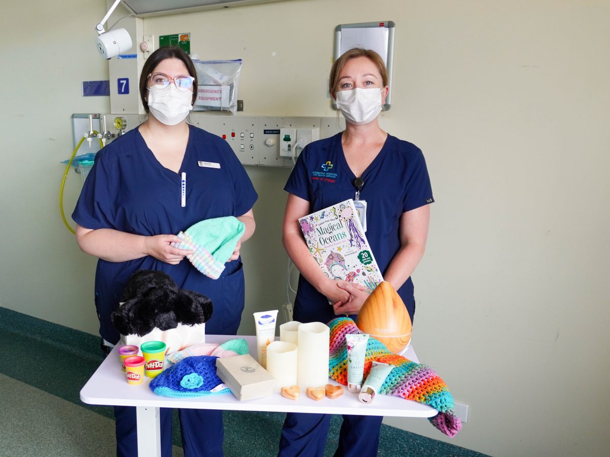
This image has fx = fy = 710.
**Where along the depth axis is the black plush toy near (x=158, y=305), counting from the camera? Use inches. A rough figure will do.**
65

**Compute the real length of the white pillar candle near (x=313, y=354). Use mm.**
143

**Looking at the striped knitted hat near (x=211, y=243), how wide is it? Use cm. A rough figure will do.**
17

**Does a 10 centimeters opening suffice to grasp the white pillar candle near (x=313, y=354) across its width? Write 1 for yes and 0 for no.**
1

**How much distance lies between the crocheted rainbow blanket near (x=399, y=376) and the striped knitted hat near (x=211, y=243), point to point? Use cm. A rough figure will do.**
65

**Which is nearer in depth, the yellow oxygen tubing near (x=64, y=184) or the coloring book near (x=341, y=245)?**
coloring book

